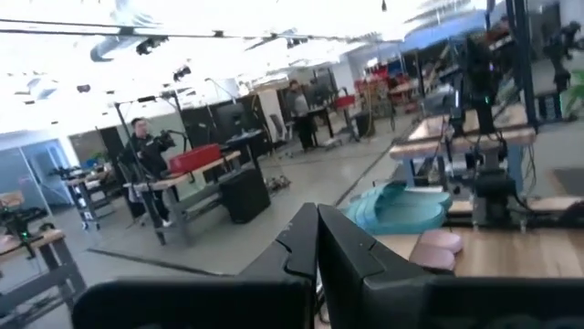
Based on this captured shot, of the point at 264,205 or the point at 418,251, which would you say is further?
the point at 264,205

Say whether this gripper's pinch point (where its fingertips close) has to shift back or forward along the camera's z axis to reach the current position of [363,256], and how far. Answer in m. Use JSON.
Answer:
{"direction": "back", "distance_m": 0.043}

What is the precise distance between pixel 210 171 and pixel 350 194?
191.2 cm

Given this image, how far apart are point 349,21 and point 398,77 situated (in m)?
1.414

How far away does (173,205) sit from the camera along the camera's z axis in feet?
11.482

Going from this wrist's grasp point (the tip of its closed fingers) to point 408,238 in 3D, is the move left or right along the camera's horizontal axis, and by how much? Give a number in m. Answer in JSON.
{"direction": "right", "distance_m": 0.232}

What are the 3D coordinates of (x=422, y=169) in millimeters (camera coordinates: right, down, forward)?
(909, 16, 2077)

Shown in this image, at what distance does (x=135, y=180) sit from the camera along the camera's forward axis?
380.3cm

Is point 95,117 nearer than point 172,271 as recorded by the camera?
No

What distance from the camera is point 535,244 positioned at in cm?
71.5

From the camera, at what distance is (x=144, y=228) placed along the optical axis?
470.3cm

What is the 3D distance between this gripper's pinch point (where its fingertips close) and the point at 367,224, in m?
0.596

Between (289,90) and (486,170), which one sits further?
(289,90)

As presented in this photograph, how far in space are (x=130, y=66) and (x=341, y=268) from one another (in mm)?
5812

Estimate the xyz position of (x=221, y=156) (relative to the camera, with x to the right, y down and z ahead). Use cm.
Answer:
(-99.3, -14.3, 403.2)

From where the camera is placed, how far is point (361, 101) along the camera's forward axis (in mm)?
5957

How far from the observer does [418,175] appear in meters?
2.060

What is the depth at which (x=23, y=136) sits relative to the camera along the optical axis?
444.4 cm

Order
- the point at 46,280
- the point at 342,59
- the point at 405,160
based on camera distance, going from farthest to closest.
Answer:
1. the point at 342,59
2. the point at 46,280
3. the point at 405,160

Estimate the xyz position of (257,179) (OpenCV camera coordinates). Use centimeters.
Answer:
(-50.4, 17.1, 411.5)

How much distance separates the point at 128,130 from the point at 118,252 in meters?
1.667

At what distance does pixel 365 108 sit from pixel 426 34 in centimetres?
168.4

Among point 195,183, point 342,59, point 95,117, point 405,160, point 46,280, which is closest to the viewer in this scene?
point 405,160

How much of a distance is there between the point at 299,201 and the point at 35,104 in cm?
429.1

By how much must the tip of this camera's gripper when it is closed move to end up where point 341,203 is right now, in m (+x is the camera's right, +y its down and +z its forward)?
(0.579, 0.427, 3.551)

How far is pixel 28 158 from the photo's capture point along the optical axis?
460.5cm

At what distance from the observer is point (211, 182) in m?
3.994
